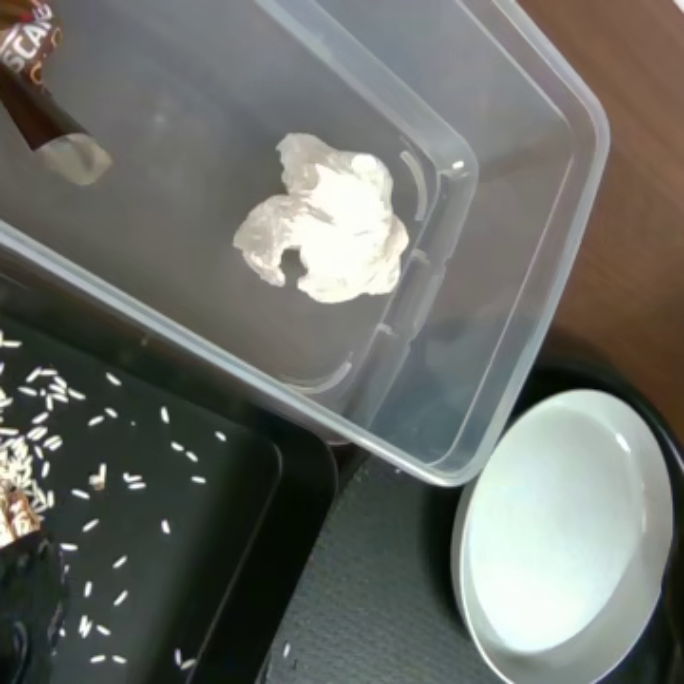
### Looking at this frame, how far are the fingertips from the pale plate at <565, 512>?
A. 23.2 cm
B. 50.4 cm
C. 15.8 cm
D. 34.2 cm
D.

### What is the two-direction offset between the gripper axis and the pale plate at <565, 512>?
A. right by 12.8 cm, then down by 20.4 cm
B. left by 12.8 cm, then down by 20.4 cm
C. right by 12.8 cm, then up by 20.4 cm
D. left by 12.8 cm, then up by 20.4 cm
A.

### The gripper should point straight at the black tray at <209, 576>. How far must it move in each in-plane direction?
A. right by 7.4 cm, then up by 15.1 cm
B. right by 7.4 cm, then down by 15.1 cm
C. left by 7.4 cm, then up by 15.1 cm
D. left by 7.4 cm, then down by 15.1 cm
D.

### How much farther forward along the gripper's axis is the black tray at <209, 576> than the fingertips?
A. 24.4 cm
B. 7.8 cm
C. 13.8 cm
C.

